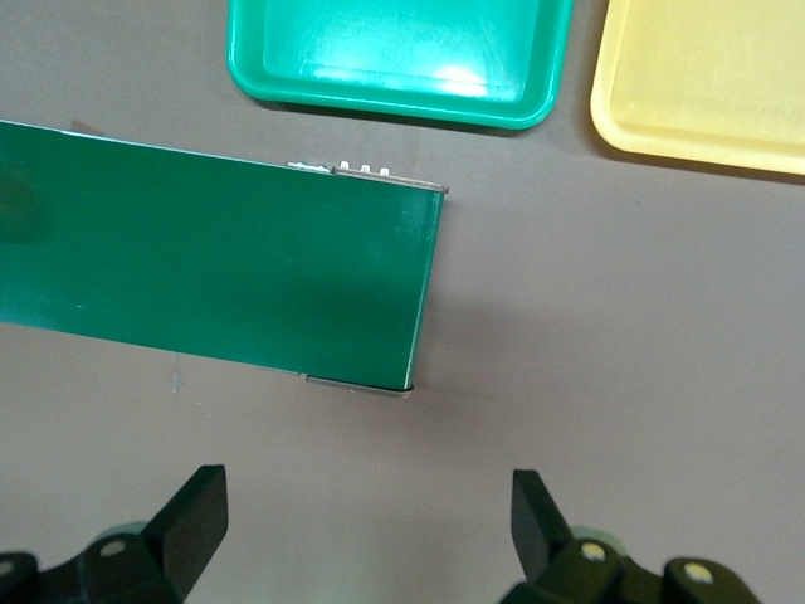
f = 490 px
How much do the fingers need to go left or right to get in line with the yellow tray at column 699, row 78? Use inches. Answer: Right by 9.5 inches
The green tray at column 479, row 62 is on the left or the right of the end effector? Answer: Right
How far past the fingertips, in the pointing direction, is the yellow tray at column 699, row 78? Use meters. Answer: 0.234 meters
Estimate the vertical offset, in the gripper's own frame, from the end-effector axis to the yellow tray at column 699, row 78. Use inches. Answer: Up by 8.2 inches
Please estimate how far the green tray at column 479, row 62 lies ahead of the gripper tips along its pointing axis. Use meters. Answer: 0.244 meters
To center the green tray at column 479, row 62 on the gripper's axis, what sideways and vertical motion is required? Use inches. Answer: Right by 2.8 inches; up by 8.8 inches
